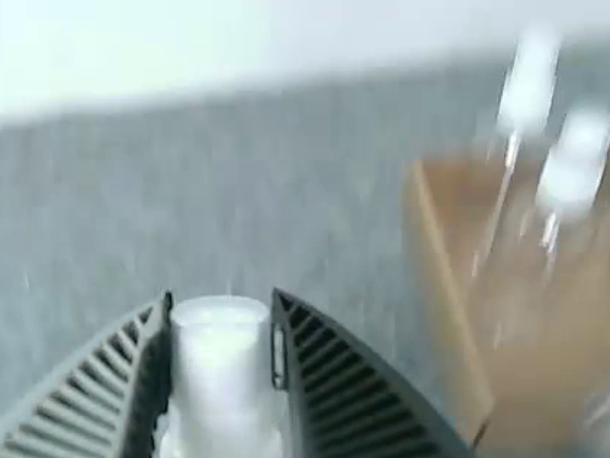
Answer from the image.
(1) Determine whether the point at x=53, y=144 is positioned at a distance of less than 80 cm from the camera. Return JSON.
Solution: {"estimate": true}
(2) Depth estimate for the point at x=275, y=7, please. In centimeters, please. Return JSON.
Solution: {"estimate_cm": 44.4}
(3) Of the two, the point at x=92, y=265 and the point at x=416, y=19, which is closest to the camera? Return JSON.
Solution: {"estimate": "point at x=92, y=265"}
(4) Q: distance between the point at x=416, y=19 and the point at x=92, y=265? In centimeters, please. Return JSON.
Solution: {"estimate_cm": 28.1}
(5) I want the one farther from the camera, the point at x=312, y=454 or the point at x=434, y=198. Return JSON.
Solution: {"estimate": "point at x=434, y=198"}
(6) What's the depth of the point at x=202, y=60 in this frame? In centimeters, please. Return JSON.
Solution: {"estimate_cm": 45.7}
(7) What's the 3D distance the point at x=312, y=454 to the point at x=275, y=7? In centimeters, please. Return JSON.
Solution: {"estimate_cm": 39.9}
